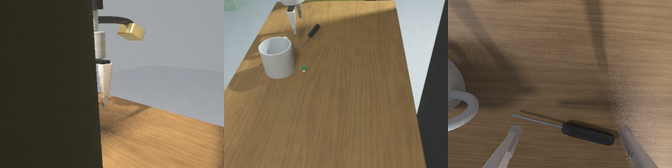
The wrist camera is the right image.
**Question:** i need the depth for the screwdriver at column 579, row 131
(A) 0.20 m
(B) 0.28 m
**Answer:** A

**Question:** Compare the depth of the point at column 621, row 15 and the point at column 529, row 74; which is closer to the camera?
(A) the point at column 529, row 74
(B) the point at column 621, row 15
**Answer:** B

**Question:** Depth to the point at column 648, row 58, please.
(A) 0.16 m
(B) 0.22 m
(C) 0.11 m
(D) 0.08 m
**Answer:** A

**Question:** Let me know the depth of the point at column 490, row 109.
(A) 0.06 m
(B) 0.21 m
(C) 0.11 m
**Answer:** B

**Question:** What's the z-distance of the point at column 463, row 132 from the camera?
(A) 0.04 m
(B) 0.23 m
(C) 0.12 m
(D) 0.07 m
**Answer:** B

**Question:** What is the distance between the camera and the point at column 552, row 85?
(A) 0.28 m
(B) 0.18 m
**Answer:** B

